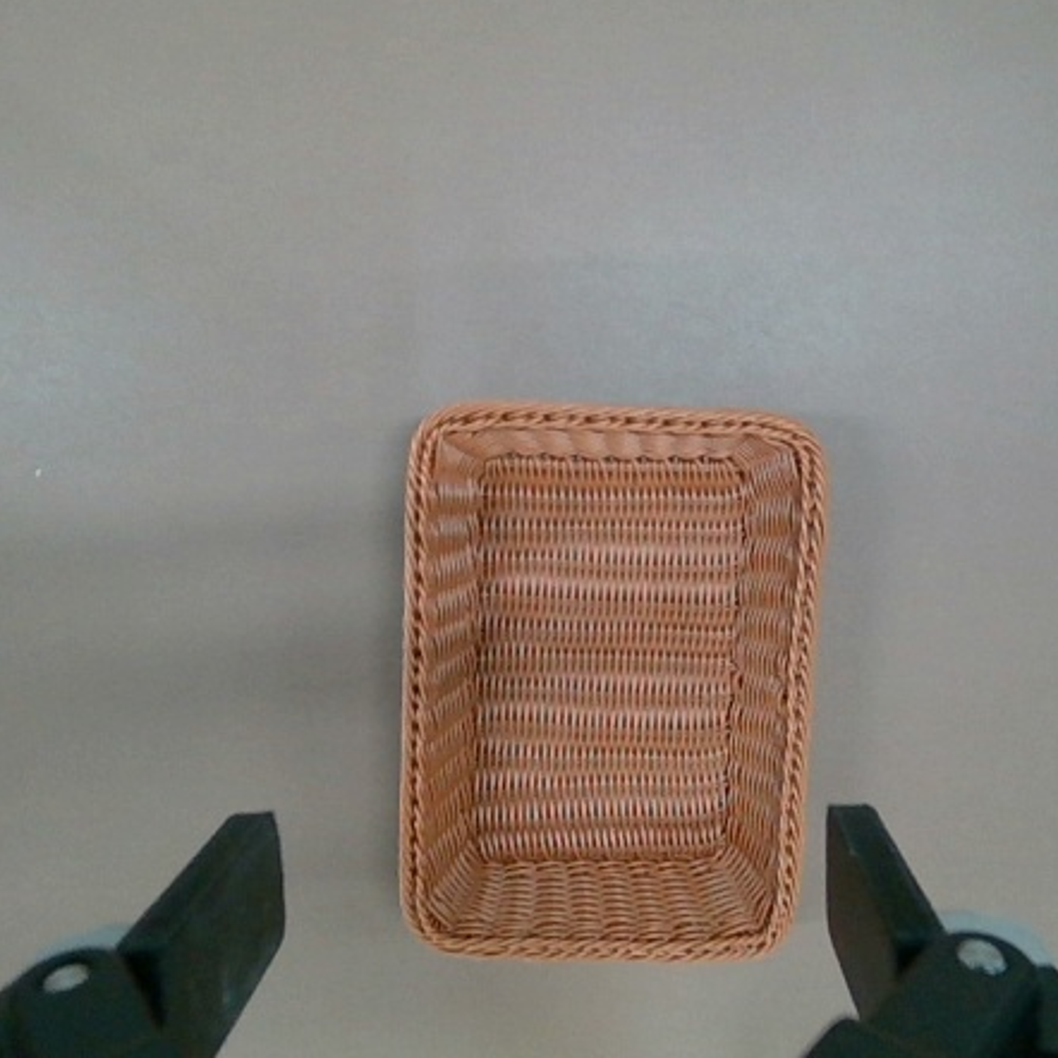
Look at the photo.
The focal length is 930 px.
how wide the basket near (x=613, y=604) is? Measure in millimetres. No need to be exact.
~239 mm
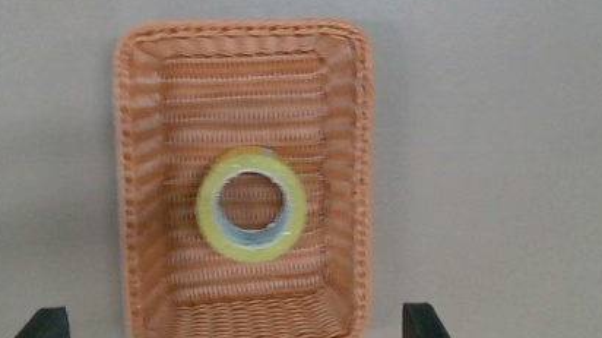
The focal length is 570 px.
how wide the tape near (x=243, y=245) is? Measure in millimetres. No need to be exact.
~117 mm
